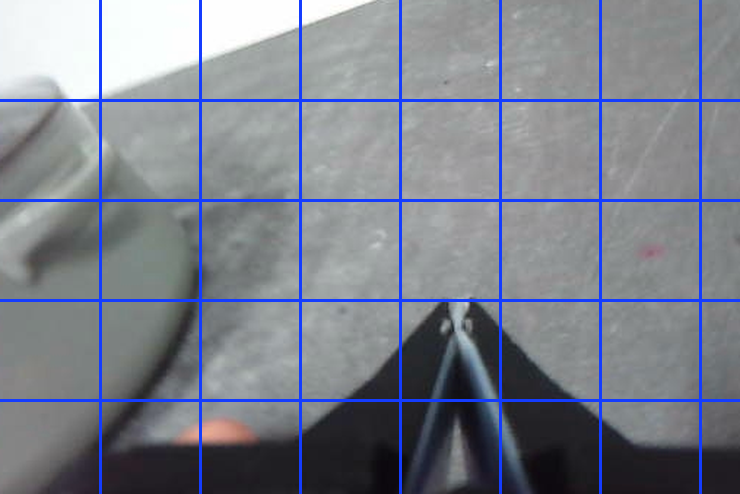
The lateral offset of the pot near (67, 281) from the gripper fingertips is 7 in to the left.
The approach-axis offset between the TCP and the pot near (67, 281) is 6 in.
